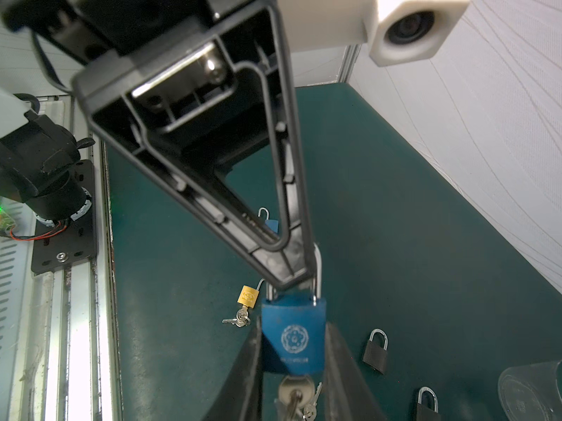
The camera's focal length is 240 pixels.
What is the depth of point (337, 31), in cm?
10.6
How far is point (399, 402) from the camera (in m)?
0.31
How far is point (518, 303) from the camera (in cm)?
43.1
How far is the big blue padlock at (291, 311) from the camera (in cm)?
8.9
